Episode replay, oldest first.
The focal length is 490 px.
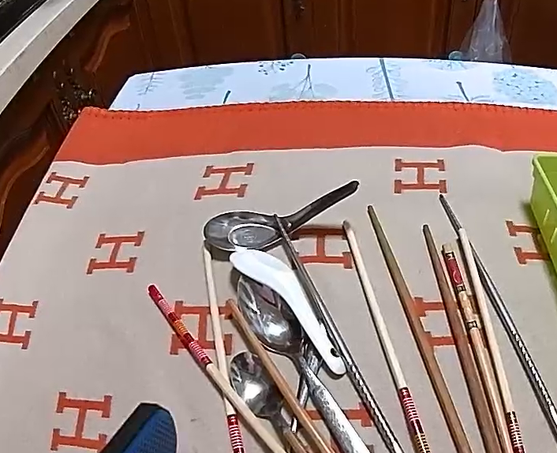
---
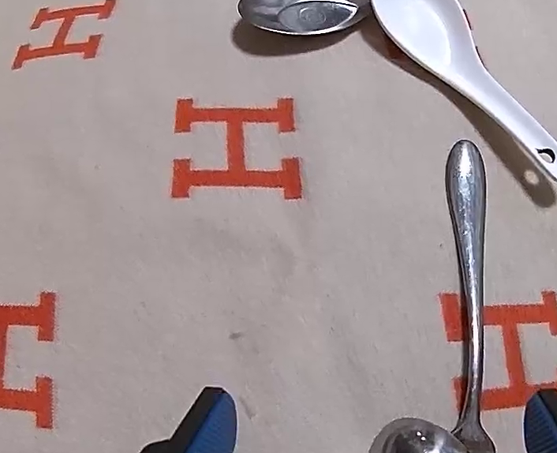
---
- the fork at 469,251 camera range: 156 mm
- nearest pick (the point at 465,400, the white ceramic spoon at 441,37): the point at 465,400
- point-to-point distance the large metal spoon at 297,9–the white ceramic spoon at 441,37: 63 mm
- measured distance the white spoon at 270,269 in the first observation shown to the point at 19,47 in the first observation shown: 485 mm
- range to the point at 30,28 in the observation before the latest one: 593 mm
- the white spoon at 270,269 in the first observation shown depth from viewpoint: 335 mm
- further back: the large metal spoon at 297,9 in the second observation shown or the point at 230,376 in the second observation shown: the large metal spoon at 297,9 in the second observation shown
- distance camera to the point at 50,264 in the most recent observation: 155 mm
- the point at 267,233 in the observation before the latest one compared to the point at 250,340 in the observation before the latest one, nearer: the point at 250,340 in the observation before the latest one
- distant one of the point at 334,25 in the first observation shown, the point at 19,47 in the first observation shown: the point at 334,25 in the first observation shown
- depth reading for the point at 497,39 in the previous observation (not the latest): 952 mm
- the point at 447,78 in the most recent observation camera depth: 184 mm
